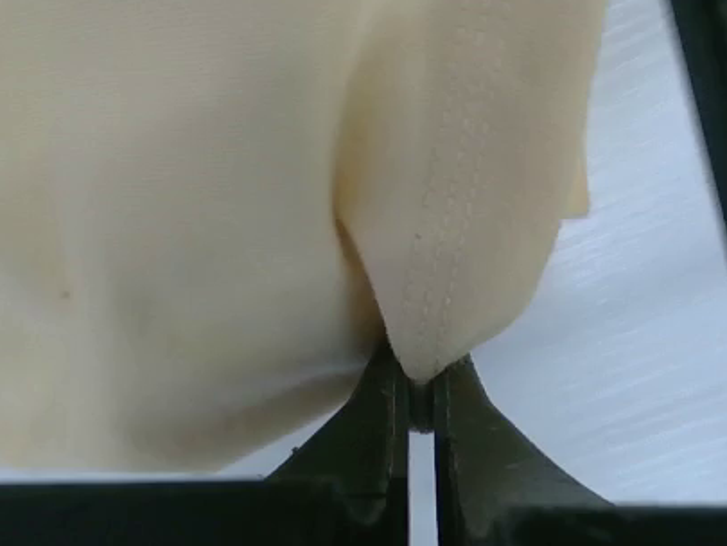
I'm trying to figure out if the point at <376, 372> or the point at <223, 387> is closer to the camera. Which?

The point at <376, 372>

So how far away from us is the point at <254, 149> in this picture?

About 12 centimetres

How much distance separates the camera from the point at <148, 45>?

About 11 centimetres

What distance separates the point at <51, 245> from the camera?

About 13 centimetres

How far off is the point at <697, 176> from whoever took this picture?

About 13 centimetres

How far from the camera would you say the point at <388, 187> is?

About 12 centimetres

